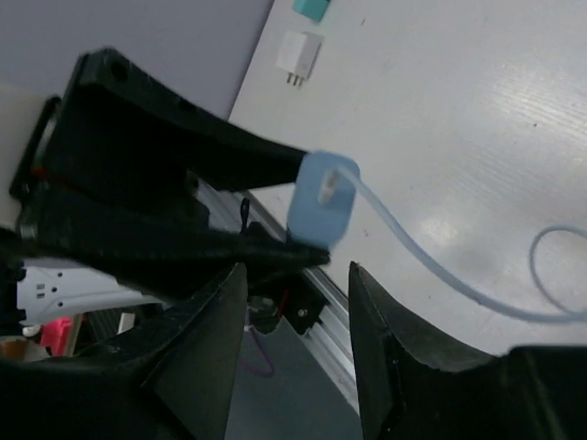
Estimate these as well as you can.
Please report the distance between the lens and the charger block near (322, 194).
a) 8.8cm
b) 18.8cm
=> b) 18.8cm
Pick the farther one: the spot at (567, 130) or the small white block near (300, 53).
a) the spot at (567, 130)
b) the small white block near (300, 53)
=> b) the small white block near (300, 53)
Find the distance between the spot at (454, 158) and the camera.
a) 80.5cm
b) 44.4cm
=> b) 44.4cm
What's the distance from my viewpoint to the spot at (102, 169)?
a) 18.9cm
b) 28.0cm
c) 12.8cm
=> a) 18.9cm
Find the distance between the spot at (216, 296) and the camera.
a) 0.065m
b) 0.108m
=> b) 0.108m
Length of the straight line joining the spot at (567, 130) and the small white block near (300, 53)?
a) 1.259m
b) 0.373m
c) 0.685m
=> b) 0.373m
